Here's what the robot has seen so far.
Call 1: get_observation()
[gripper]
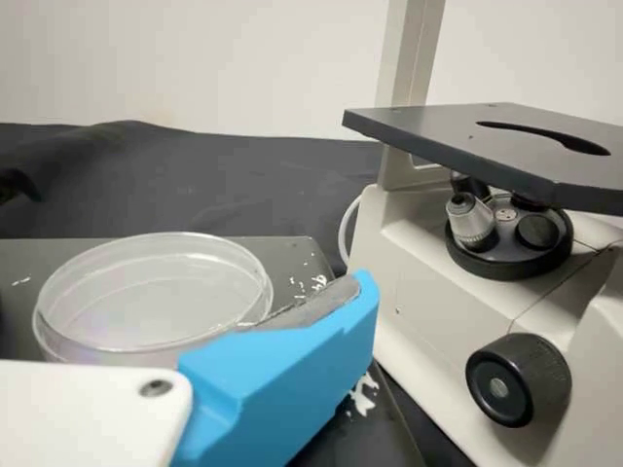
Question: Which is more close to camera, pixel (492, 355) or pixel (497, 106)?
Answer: pixel (492, 355)

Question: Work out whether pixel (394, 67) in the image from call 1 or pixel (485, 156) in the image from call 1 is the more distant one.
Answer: pixel (394, 67) in the image from call 1

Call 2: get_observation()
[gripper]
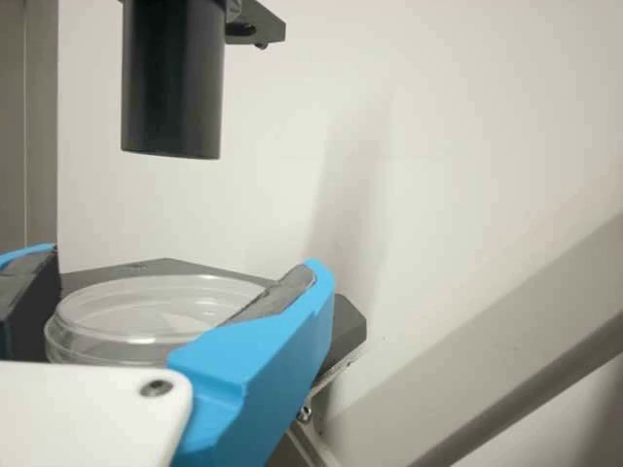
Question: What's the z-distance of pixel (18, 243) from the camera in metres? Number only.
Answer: 0.243

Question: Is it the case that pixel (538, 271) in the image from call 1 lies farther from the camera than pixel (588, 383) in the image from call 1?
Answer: yes

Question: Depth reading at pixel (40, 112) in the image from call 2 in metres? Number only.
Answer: 0.253

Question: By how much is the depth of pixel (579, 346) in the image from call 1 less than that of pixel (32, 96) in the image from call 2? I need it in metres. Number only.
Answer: 0.038

